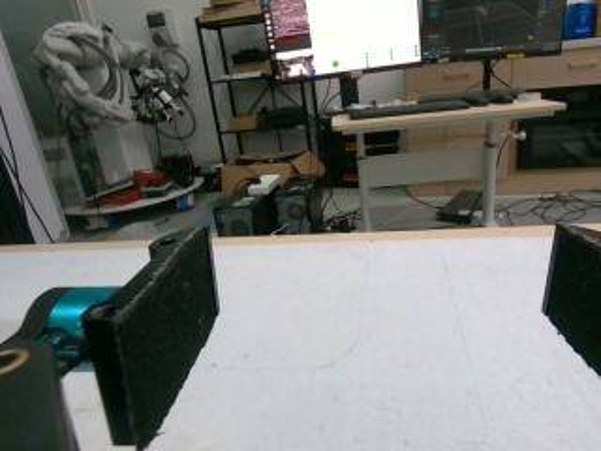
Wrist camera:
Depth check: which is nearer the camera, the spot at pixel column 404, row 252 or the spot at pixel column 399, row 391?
the spot at pixel column 399, row 391

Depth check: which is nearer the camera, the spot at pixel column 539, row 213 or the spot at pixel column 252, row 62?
the spot at pixel column 539, row 213

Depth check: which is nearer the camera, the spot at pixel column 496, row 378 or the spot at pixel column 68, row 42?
the spot at pixel column 496, row 378

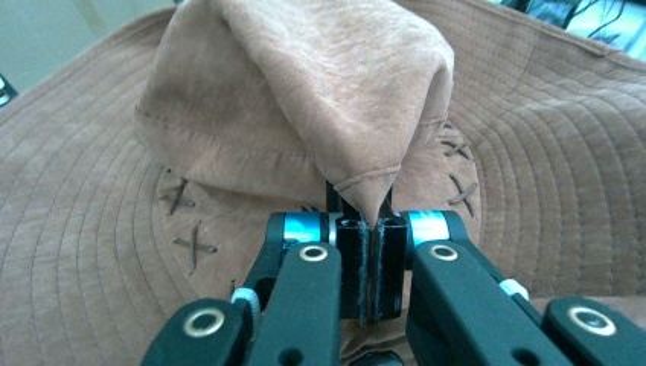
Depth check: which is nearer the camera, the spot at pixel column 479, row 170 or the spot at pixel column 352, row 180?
the spot at pixel column 352, row 180

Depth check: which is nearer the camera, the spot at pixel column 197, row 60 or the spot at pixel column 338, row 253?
the spot at pixel column 338, row 253

